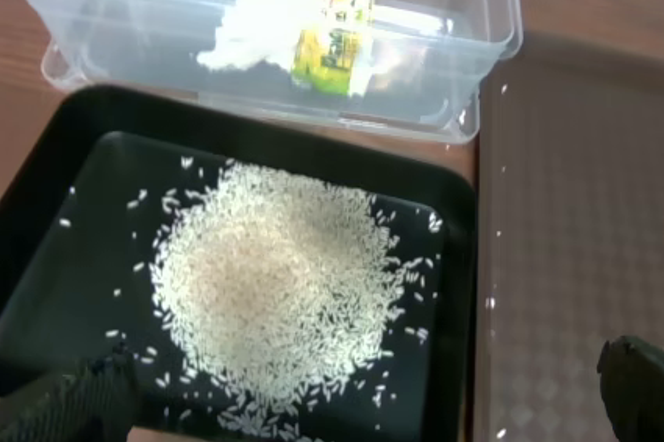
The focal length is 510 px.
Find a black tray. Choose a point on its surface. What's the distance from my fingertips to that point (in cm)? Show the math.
Where the fingertips would meet: at (361, 366), depth ~ 9.5 cm
Black tray: at (24, 313), depth ~ 29.2 cm
Forward = object depth - fingertip depth = 29.2 - 9.5 = 19.7 cm
Right of the fingertips ~ -19.8 cm
Down from the fingertips ~ 4.0 cm
Straight-line distance = sqrt(forward**2 + right**2 + down**2) = sqrt(19.7**2 + (-19.8)**2 + 4.0**2) = 28.2 cm
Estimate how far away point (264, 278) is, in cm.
32.3
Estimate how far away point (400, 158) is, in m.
0.34
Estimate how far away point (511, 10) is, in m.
0.33
